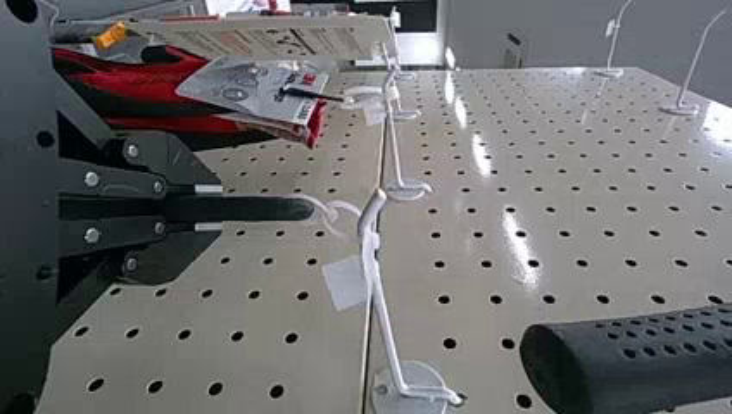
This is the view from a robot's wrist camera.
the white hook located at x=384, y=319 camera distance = 14 centimeters.
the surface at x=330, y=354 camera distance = 19 centimeters.
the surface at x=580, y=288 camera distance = 21 centimeters.
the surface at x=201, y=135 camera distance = 25 centimeters.
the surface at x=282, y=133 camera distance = 25 centimeters.
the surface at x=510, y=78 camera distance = 56 centimeters.
